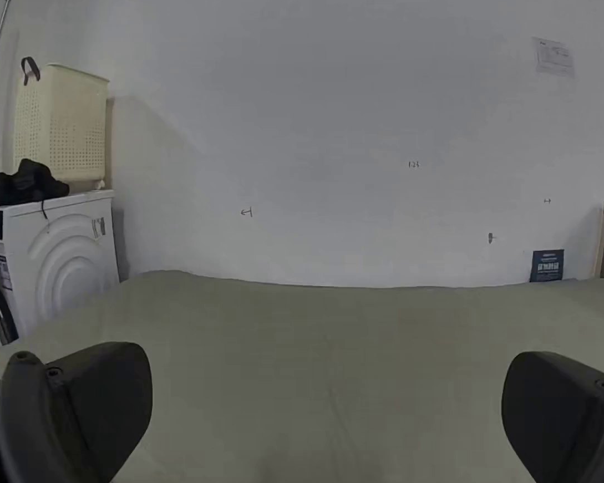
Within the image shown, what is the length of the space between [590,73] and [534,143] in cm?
50.9

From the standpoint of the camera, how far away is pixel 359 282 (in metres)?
1.22

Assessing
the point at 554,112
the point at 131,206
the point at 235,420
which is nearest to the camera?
the point at 235,420

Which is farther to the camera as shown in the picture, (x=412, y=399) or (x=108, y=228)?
(x=108, y=228)

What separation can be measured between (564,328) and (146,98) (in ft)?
5.87

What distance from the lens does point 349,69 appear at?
1.05m

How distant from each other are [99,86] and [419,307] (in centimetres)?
155.0

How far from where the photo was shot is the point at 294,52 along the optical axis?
107.1 centimetres

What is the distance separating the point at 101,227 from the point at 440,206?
1.35m

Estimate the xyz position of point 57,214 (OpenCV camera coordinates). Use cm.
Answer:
(-84.9, -6.3, 88.6)

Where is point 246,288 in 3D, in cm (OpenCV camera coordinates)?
(-20.6, 17.6, 115.4)

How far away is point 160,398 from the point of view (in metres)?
0.54

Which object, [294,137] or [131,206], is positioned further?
[131,206]

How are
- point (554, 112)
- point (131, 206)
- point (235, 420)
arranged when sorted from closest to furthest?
1. point (235, 420)
2. point (554, 112)
3. point (131, 206)

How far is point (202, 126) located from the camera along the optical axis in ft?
3.92

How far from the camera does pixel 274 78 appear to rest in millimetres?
1106

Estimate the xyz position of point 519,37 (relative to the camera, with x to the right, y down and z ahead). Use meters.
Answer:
(0.891, -0.822, 0.893)

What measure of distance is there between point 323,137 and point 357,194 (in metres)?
0.25

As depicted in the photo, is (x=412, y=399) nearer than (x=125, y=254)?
Yes

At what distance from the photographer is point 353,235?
1.19m

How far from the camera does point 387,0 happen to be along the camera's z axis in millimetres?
958

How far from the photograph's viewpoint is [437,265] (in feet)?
3.81

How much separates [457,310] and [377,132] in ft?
2.27
